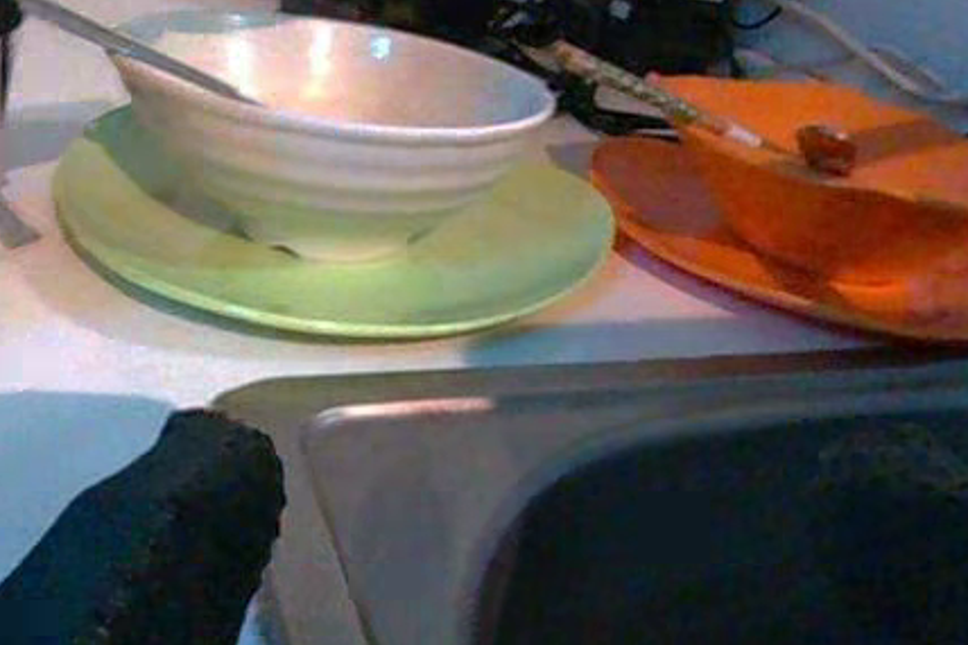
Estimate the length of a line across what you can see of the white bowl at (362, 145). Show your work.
Actual size ≈ 12.8 cm
Edges: (135, 110), (513, 169)
Size in the image = √((513 - 135)² + (169 - 110)²) = 383 px
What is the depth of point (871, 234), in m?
0.371
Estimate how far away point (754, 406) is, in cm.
31.3
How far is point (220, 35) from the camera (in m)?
0.376
